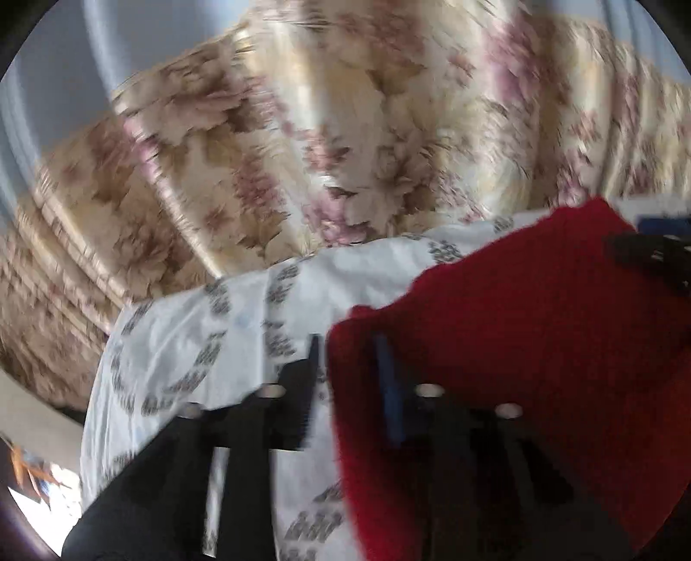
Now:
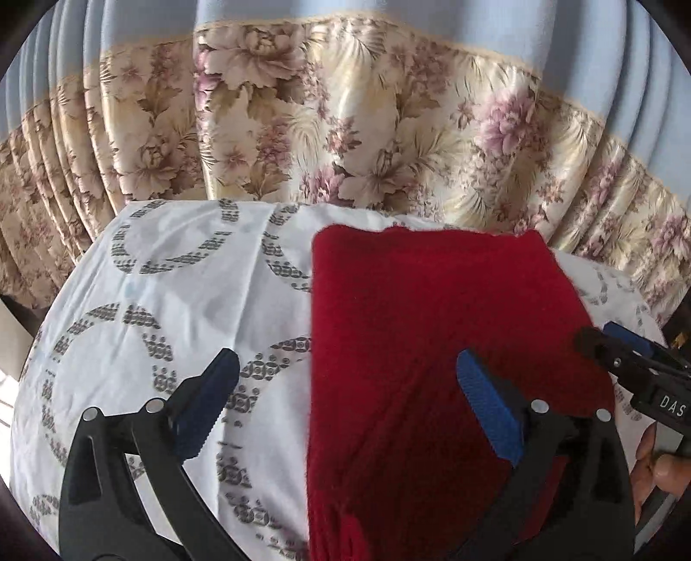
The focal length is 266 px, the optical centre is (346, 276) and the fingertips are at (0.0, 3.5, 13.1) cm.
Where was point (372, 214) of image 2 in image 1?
[397, 242]
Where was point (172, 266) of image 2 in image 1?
[171, 399]
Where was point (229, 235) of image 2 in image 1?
[223, 336]
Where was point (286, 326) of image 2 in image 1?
[321, 470]
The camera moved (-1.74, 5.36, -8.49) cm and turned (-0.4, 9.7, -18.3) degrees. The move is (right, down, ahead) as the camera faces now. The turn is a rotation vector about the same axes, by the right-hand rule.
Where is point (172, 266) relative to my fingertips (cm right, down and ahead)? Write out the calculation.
In image 1: (171, 399)
Lens distortion: too large to triangulate
Depth ≈ 21.8 cm
Right of the camera ≈ -16.8 cm
Down from the camera ≈ -1.0 cm
Offset = (right, down, depth) - fingertips = (-16.8, -1.0, 21.8) - (0.0, 3.5, 13.1) = (-16.8, -4.5, 8.7) cm
Between the fingers? no
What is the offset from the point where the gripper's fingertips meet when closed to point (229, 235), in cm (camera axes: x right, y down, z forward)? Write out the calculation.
In image 1: (223, 336)
Lens distortion: small
Without the rotation = (223, 336) rotated by (0.4, -9.7, 18.3) degrees = (150, 287)
Shift in x = 150 - 229 = -79 px
Pixels from centre = 150 - 346 = -196 px
Depth = (focal length * move right - pixels from centre * move ahead) / shift = (266 * (-1.74) - (-196) * (-8.49)) / (-79) = (-462.84 - 1664.04) / (-79) = -2126.88 / (-79) = 26.9 cm
Right of the camera ≈ -12.8 cm
Down from the camera ≈ -4.5 cm
Offset = (right, down, depth) - fingertips = (-12.8, -4.5, 26.9) - (0.0, 3.5, 13.1) = (-12.8, -8.0, 13.8) cm
Between the fingers? no
